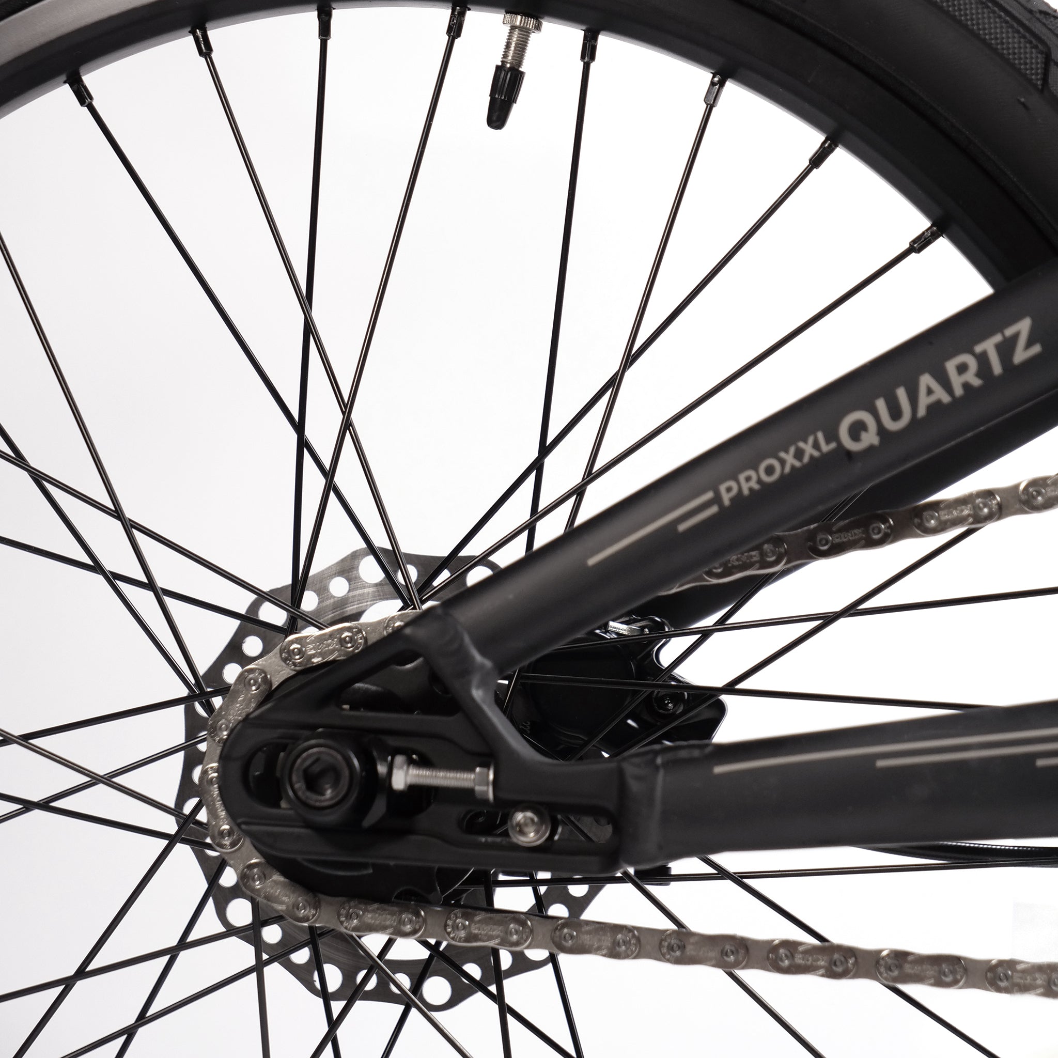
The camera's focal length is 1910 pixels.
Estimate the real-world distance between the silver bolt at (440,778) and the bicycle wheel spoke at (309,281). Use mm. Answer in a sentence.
As the crow flies, the silver bolt at (440,778) to the bicycle wheel spoke at (309,281) is 148mm.
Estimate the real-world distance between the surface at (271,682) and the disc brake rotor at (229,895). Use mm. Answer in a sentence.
As the crow flies, the surface at (271,682) to the disc brake rotor at (229,895) is 119mm.
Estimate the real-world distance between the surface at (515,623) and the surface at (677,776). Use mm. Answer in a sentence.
As the crow flies, the surface at (515,623) to the surface at (677,776) is 45mm.
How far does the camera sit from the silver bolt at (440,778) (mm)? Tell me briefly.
The depth at the silver bolt at (440,778) is 396mm.
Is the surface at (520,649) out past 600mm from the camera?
no
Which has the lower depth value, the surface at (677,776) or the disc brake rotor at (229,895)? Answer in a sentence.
Between the surface at (677,776) and the disc brake rotor at (229,895), the one that comes first in depth is the surface at (677,776).
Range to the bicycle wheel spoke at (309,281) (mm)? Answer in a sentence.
The bicycle wheel spoke at (309,281) lies at roughly 483mm from the camera.
